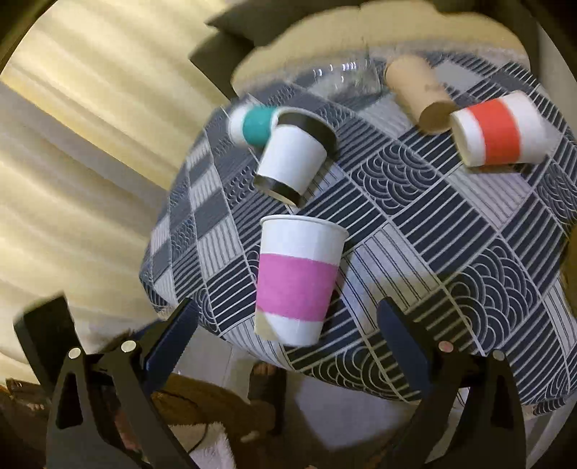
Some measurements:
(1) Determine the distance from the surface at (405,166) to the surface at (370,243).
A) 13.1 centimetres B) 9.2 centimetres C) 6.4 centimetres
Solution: B)
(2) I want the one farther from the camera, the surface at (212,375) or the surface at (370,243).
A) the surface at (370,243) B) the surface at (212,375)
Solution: B)
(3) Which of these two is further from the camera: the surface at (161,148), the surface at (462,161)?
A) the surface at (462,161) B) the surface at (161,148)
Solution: B)
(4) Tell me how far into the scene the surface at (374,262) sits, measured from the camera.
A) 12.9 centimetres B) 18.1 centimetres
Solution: B)
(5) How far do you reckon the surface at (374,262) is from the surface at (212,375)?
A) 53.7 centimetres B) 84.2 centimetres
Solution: B)
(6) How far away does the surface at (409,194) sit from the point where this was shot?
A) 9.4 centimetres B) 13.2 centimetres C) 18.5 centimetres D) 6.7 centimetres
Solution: C)
